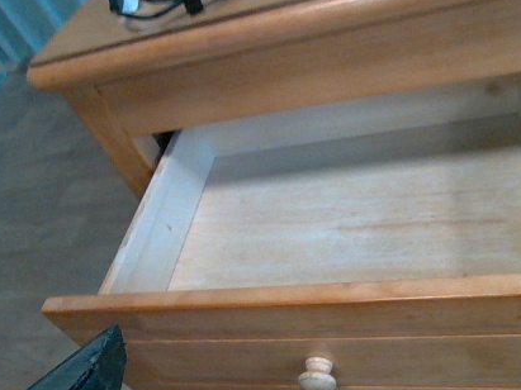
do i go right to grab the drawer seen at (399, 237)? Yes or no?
Yes.
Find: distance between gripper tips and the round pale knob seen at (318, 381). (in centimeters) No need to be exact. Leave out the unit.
23
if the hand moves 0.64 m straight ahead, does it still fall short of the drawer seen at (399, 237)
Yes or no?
No.
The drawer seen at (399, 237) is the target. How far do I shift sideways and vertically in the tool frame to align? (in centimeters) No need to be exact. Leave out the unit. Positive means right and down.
[9, 16]
